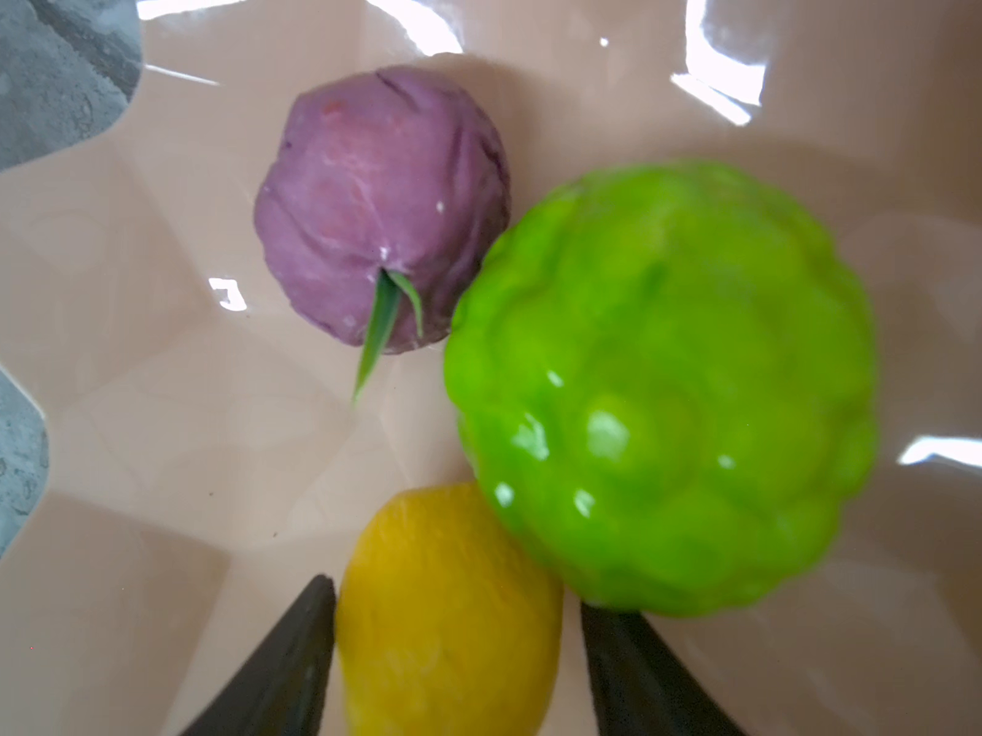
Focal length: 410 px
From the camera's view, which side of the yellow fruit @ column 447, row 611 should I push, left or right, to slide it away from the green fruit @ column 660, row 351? right
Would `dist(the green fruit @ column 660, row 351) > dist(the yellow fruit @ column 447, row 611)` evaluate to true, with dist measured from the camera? no
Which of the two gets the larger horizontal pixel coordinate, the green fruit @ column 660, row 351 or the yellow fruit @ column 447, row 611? the green fruit
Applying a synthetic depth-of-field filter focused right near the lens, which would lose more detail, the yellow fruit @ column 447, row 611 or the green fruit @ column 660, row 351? the yellow fruit
